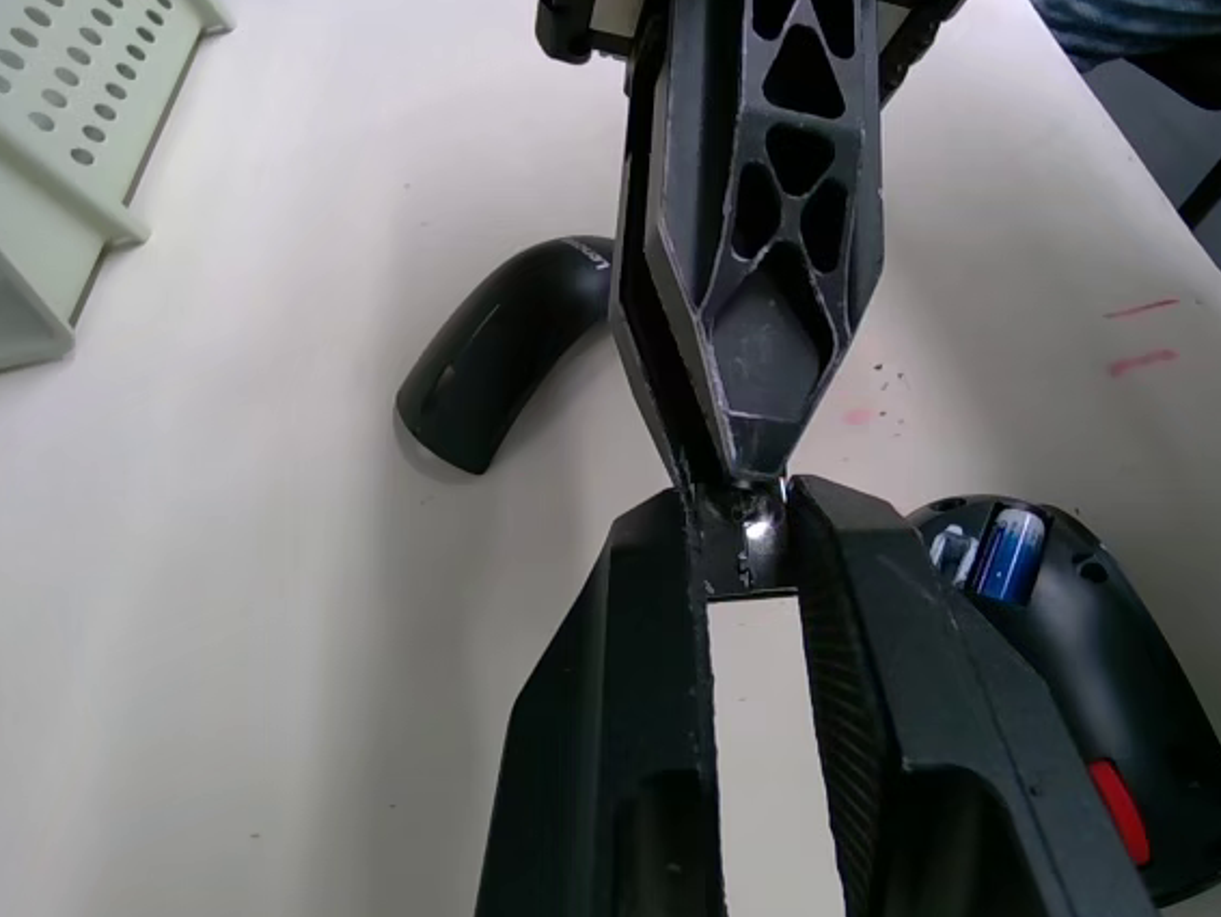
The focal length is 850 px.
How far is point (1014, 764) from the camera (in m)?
0.060
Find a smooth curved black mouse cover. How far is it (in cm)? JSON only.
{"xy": [492, 354], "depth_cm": 28.9}
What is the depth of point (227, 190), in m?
0.427
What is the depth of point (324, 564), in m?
0.281
